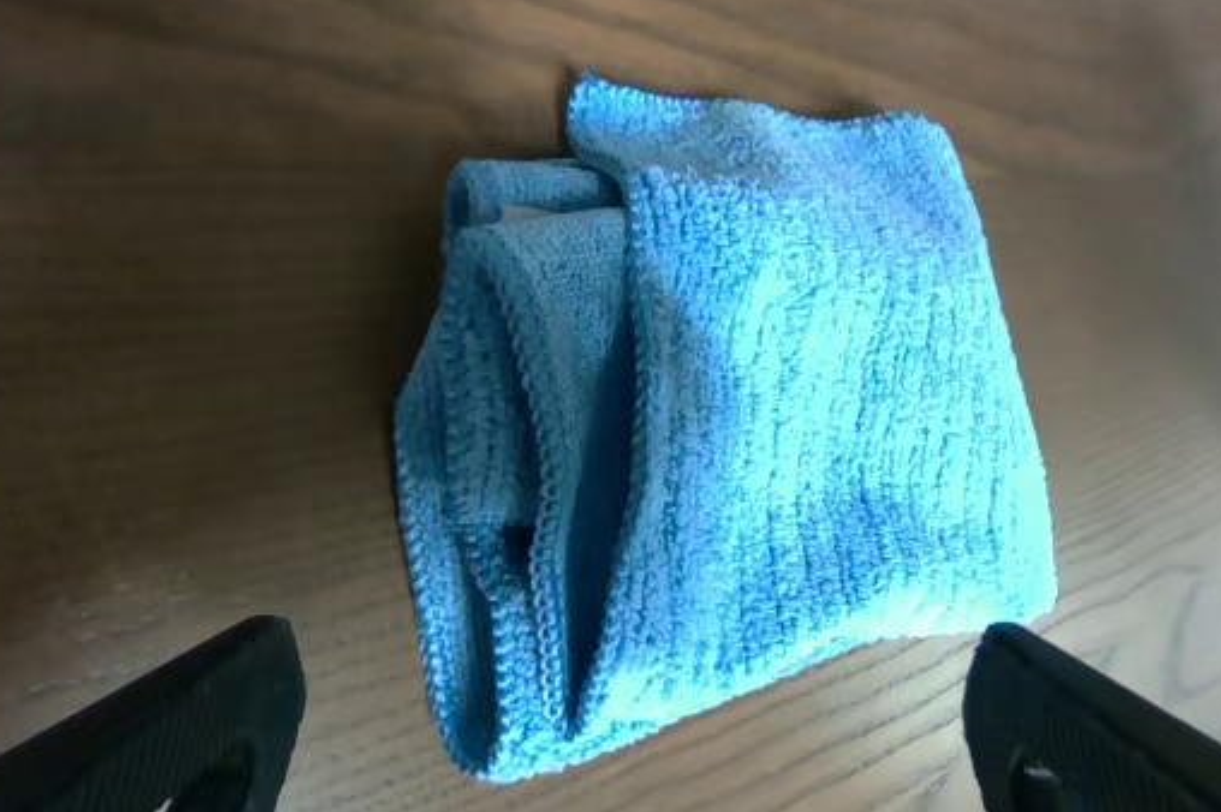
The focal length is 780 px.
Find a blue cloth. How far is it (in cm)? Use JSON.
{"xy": [724, 481], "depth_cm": 14.1}
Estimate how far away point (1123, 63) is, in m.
0.34
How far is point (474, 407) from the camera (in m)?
0.12
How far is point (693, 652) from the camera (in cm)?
13.7
